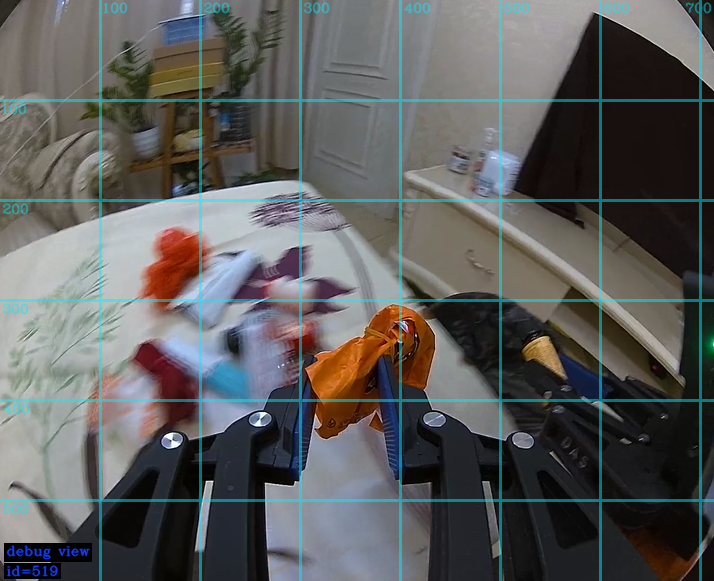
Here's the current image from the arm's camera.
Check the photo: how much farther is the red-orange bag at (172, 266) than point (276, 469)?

roughly 0.160 m

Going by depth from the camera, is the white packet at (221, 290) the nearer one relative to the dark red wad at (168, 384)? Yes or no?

no

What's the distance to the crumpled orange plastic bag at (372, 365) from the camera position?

roughly 0.112 m

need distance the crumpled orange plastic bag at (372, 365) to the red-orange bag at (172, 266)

roughly 0.208 m

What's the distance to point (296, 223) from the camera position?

roughly 0.348 m

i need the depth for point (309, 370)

roughly 0.104 m

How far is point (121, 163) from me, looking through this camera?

roughly 0.750 m

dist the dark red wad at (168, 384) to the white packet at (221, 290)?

roughly 0.108 m

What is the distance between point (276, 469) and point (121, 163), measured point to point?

roughly 1.215 m

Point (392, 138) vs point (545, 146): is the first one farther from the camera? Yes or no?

yes

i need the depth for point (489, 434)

roughly 0.176 m

